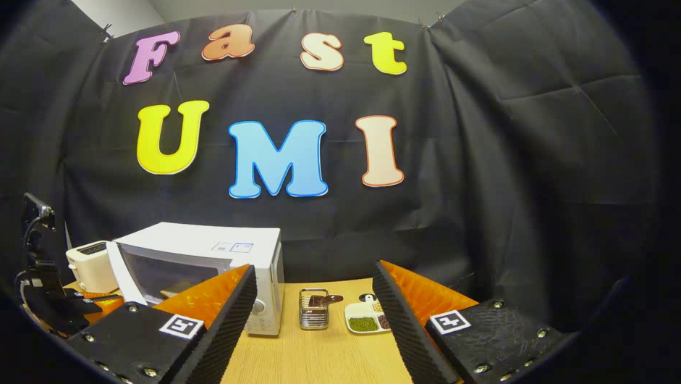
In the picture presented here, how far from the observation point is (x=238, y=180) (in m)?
0.726

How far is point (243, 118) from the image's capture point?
722 mm

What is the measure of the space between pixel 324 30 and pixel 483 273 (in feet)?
4.307

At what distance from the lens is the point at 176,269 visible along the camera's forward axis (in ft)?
1.498

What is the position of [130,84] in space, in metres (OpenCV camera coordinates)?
(-0.876, -0.494, 0.570)

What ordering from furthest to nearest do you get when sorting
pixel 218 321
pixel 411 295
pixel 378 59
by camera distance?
pixel 378 59
pixel 411 295
pixel 218 321

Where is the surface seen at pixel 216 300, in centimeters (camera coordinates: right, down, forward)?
(-6.1, 6.5, 9.5)

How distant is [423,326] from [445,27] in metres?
1.292

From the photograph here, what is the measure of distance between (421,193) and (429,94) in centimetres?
47.7

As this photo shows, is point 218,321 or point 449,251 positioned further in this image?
point 449,251

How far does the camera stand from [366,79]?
83.0cm

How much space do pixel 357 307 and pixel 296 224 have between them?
374 mm

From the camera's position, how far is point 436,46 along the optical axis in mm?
872

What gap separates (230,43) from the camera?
68.9 cm

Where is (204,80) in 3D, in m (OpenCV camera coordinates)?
(-0.510, -0.472, 0.674)

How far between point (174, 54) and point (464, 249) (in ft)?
5.049

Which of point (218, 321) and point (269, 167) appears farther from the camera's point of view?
point (269, 167)

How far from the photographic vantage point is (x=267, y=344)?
39.1 cm

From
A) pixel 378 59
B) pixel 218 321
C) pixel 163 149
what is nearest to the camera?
pixel 218 321

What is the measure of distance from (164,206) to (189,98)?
463 mm

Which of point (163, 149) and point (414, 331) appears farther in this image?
point (163, 149)

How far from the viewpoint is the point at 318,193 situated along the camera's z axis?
791 mm

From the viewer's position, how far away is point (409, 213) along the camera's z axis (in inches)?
33.58
